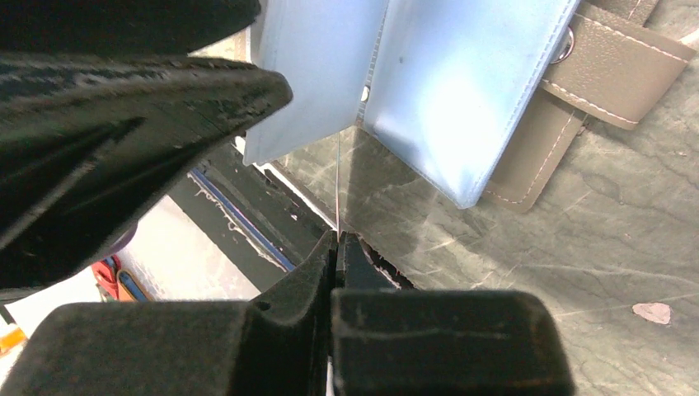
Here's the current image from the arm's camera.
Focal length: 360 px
### how far away is point (451, 303) from the camera in this shot
approximately 3.3 cm

### Distance from point (328, 49) to point (602, 290)?
approximately 13.0 cm

### camera to point (302, 201) distance pls
approximately 21.2 cm

### Which is the closer of the two, point (609, 306) or point (43, 287)?
point (43, 287)

### Give me the difference in range between point (602, 290) and point (283, 40), the first being farther.
approximately 2.5 cm

